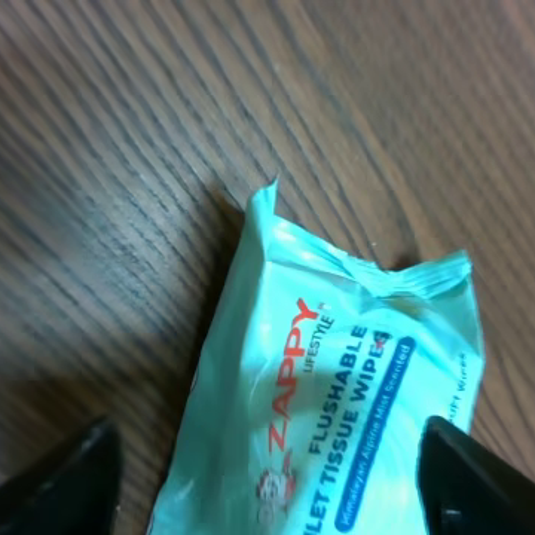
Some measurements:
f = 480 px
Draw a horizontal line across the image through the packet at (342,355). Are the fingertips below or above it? Below
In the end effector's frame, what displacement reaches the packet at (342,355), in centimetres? Right 1.7 cm, up 0.7 cm, forward 1.9 cm
